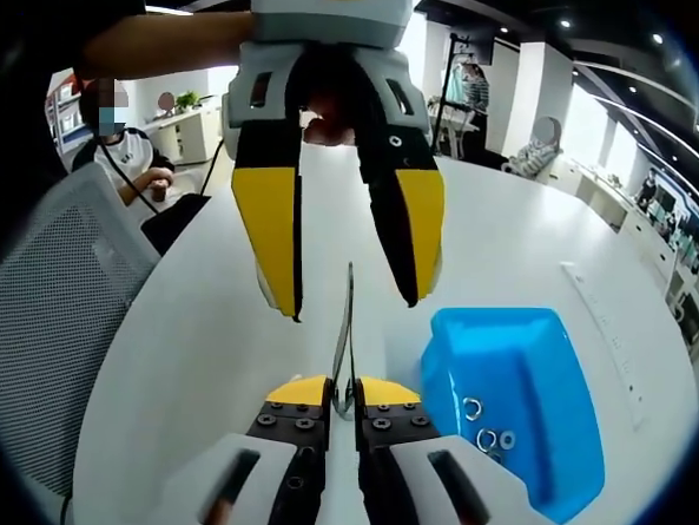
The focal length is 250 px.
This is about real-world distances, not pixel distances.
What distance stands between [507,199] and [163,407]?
64.0 cm

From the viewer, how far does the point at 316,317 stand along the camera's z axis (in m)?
0.205

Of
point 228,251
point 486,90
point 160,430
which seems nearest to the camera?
point 160,430

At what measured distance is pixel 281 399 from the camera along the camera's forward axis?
0.083m

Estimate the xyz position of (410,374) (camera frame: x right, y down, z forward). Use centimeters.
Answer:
(4.6, 8.4, 17.0)

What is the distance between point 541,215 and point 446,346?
1.645 ft

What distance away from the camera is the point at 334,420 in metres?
0.141

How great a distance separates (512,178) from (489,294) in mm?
572

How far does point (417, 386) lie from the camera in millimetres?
162

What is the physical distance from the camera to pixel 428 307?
22.2cm

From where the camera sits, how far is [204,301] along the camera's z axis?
0.204 m

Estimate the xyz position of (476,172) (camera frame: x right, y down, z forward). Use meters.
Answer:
(0.338, -0.239, 0.570)

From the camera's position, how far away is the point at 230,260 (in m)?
0.250

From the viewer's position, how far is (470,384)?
161 millimetres

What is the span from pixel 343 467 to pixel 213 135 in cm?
368.4

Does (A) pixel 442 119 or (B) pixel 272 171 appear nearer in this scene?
(B) pixel 272 171

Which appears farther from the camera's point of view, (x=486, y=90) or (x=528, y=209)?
(x=486, y=90)

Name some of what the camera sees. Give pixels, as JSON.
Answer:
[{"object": "tweezers", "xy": [347, 333]}]
